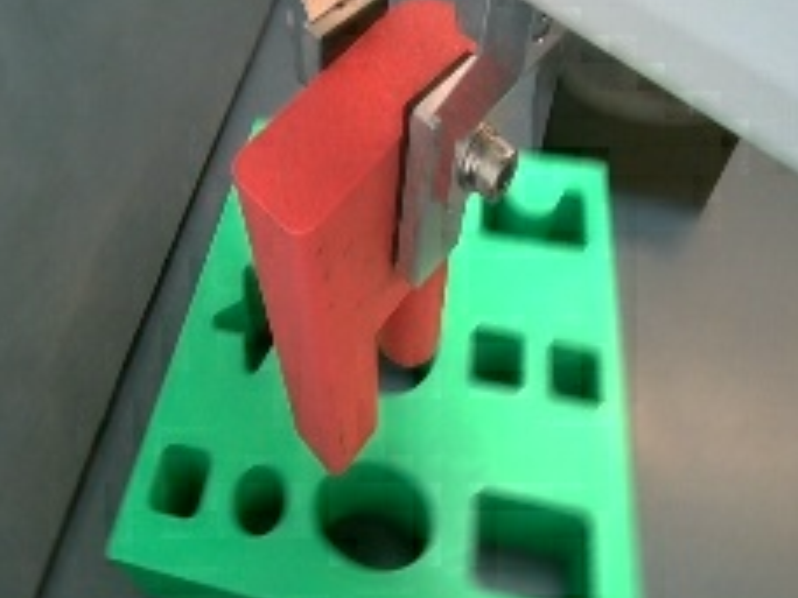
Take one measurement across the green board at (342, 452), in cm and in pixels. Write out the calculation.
Actual span: about 23.7 cm
Edges: (135, 470), (623, 430)
Apparent span = sqrt((623 - 135)^2 + (470 - 430)^2) = 490 px
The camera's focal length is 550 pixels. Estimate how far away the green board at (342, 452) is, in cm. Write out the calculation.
Depth = focal length * actual span / apparent span = 550 * 23.7 / 490 = 26.6 cm
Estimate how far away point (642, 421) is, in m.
0.319
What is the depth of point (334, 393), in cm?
15.8
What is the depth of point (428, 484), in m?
0.256
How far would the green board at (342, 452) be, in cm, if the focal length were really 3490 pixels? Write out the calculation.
Depth = focal length * actual span / apparent span = 3490 * 23.7 / 490 = 168.8 cm
